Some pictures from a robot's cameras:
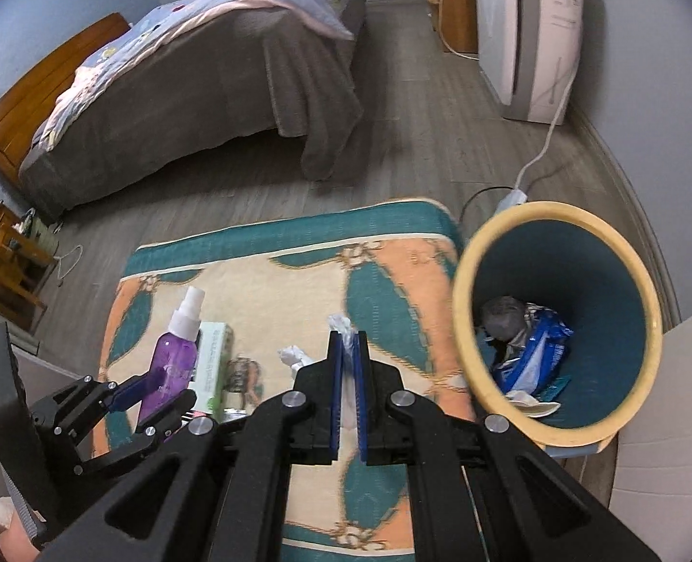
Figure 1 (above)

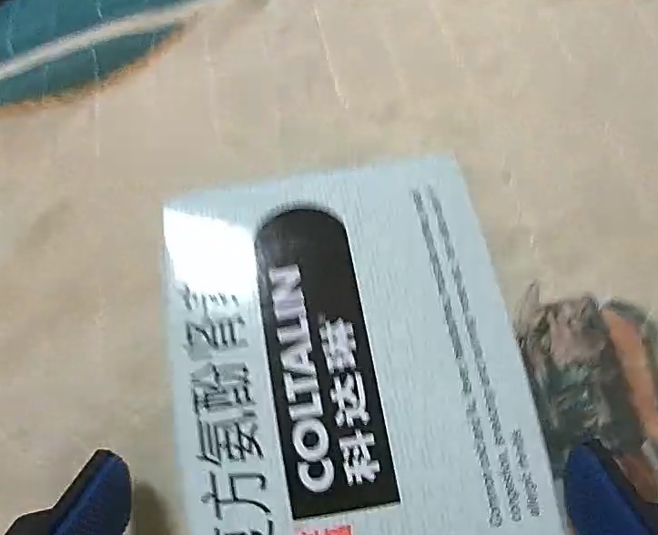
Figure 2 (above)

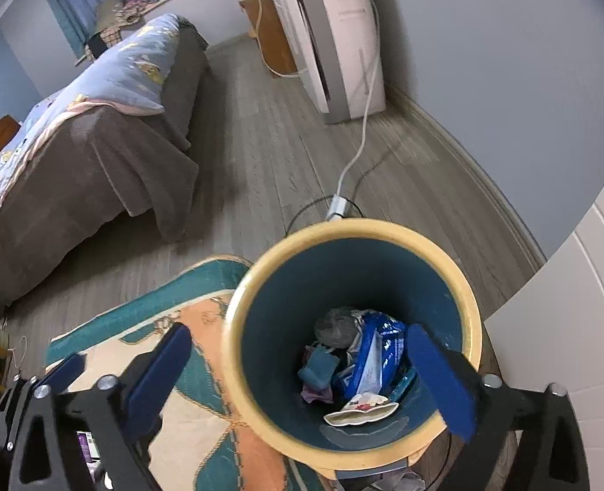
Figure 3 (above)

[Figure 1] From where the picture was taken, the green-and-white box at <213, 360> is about 295 mm away.
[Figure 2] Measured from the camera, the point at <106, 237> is 146 mm away.
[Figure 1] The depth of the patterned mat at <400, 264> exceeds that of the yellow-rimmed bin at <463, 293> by 62 mm.
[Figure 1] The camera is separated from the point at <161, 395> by 169 mm.
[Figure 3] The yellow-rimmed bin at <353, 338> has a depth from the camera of 411 mm.
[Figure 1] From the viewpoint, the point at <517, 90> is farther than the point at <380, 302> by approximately 340 mm.
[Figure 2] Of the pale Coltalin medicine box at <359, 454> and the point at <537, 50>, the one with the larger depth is the point at <537, 50>.
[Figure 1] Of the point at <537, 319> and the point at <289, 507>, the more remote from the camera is the point at <537, 319>.
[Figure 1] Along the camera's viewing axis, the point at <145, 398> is 172 mm out.
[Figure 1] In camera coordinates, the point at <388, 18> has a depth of 1539 mm.
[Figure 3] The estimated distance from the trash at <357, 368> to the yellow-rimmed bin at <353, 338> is 56 mm.
